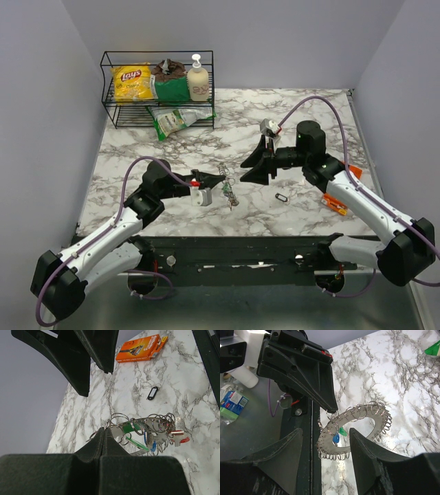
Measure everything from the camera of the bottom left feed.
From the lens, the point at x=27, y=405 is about 658 millimetres away.
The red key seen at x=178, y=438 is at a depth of 191 millimetres.
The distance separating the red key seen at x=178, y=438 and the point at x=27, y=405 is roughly 696 millimetres.
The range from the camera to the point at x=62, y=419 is 714 millimetres.
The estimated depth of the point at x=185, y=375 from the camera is 375 millimetres.
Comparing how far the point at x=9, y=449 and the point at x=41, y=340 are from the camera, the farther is the point at x=9, y=449.
